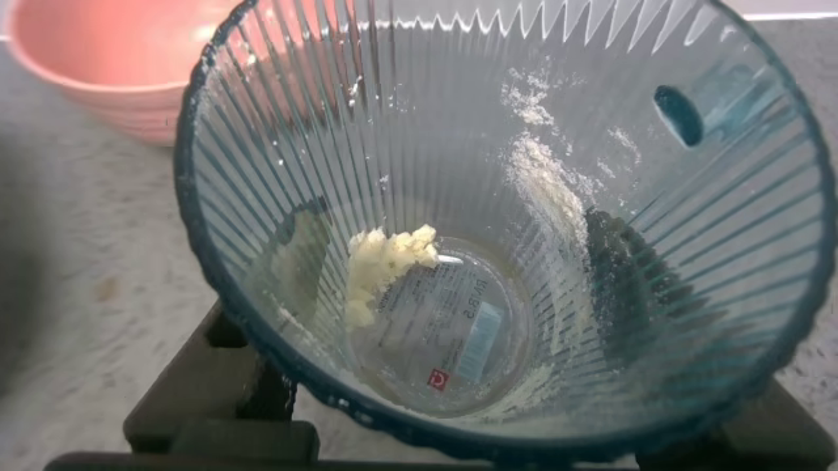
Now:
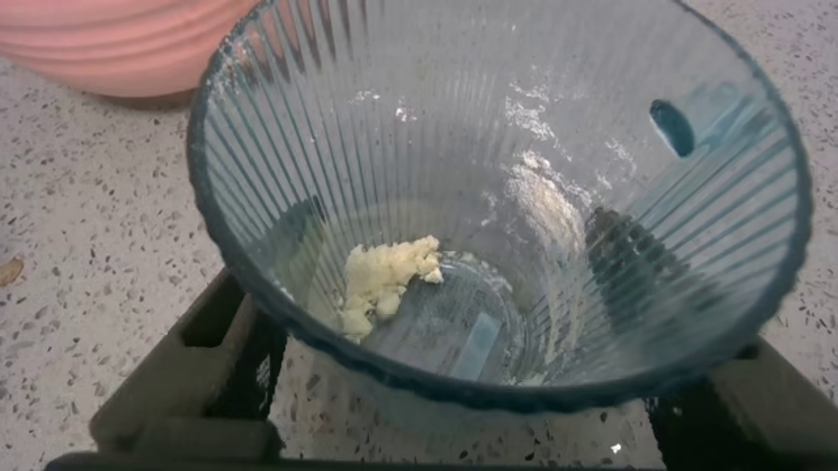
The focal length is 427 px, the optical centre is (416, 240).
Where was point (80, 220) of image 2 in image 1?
[156, 249]
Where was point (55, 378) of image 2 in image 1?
[146, 374]
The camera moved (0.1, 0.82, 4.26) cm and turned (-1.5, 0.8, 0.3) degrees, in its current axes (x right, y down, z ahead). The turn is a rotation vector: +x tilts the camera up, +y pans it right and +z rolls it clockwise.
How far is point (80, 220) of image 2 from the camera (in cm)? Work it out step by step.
Match in image 1: (156, 249)
Lens distortion: small
Without the rotation = (156, 249) rotated by (1.5, -0.8, -0.3) degrees = (148, 239)
Parallax in x = 148 - 80 = 68 px
Pixels from centre = 148 - 416 = -268 px
Depth = (focal length * move right - pixels from centre * move ahead) / parallax = (427 * 0.1 - (-268) * 4.26) / 68 = (42.7 - (-1141.68)) / 68 = 1184.38 / 68 = 17.4 cm
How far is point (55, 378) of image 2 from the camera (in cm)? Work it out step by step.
Match in image 1: (146, 374)
Lens distortion: small
Without the rotation = (146, 374) rotated by (1.5, -0.8, -0.3) degrees = (140, 364)
Parallax in x = 140 - 55 = 85 px
Pixels from centre = 140 - 416 = -276 px
Depth = (focal length * move right - pixels from centre * move ahead) / parallax = (427 * 0.1 - (-276) * 4.26) / 85 = (42.7 - (-1175.76)) / 85 = 1218.46 / 85 = 14.3 cm
